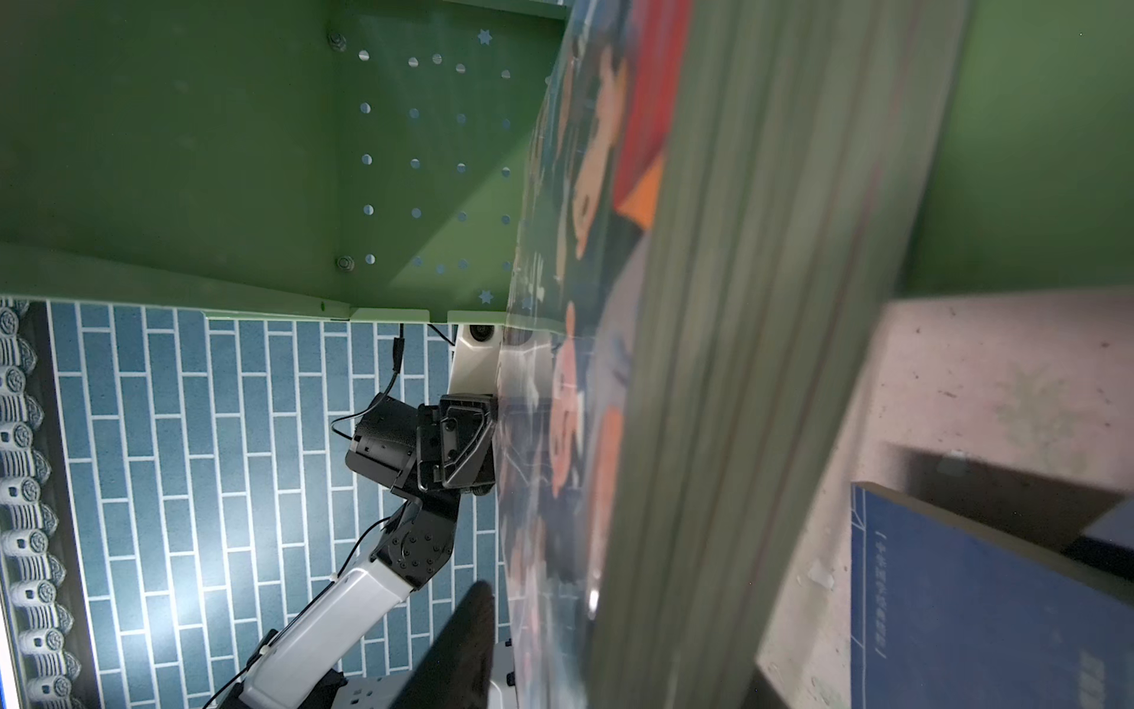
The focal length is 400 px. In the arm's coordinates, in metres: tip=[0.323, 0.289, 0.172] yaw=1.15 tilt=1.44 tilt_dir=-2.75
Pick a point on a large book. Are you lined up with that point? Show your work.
Large book: at (986, 621)
Going straight down, the gripper lands at: (1005, 575)
Offset right in the image ≈ -0.010 m
Offset up in the image ≈ -0.013 m
Image right, in the arm's axes = (cos(yaw), sin(yaw)) = (cos(1.15), sin(1.15)) = (0.408, 0.913)
Image up, in the arm's axes = (-sin(yaw), cos(yaw)) = (-0.913, 0.408)
Move = offset right * image right + offset up * image up = -0.010 * (0.408, 0.913) + (-0.013) * (-0.913, 0.408) = (0.008, -0.014) m
Goal = tip + move = (0.323, 0.289) + (0.008, -0.014) = (0.331, 0.275) m
Distance to move = sqrt(0.008^2 + (-0.014)^2) = 0.016 m
Lined up (within 0.02 m)? 0.016 < 0.02, so yes
